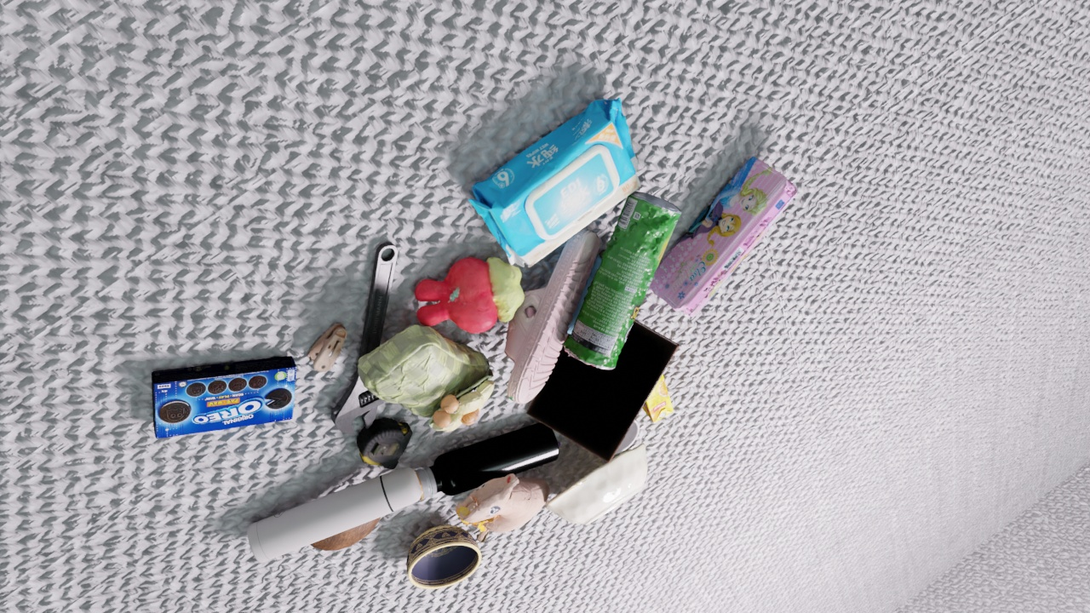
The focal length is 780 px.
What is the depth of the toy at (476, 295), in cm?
94.1
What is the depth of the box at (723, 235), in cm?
109.2
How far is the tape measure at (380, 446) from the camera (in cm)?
103.1
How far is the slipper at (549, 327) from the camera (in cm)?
99.7
